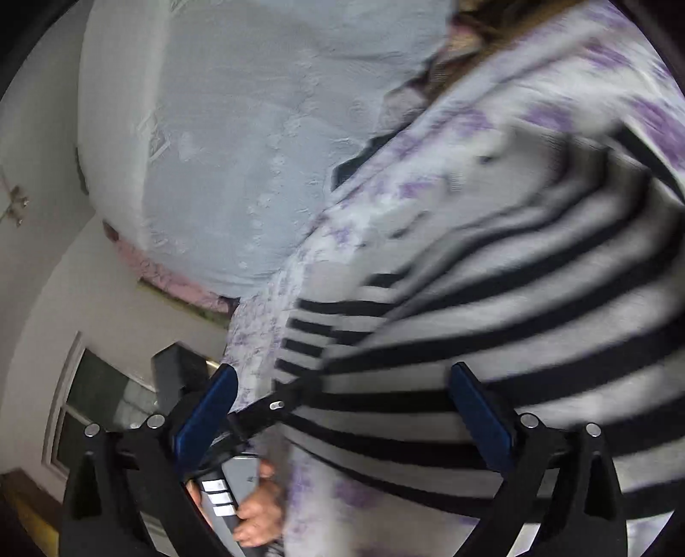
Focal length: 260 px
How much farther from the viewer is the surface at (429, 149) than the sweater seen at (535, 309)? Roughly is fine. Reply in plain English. 15 cm more distance.
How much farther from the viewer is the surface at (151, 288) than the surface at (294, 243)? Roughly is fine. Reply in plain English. 77 cm more distance.
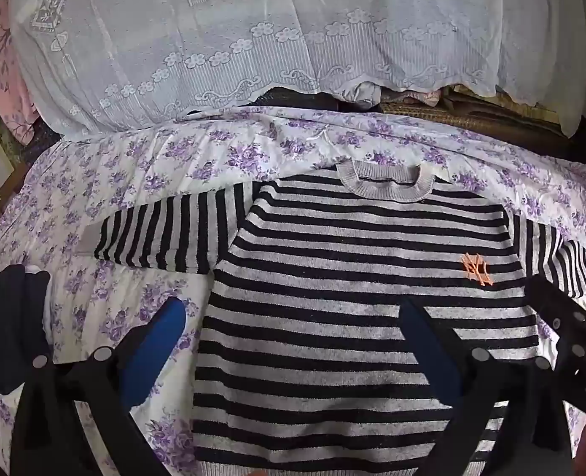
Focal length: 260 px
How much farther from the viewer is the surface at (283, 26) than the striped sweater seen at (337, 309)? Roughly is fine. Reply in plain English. 16 cm more distance.
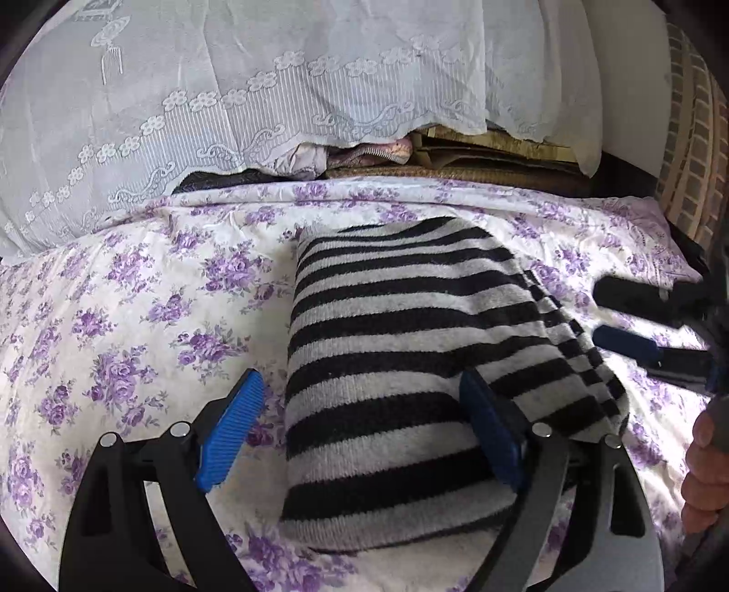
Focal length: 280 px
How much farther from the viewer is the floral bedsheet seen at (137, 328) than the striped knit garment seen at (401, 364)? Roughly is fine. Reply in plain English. 8 cm more distance.
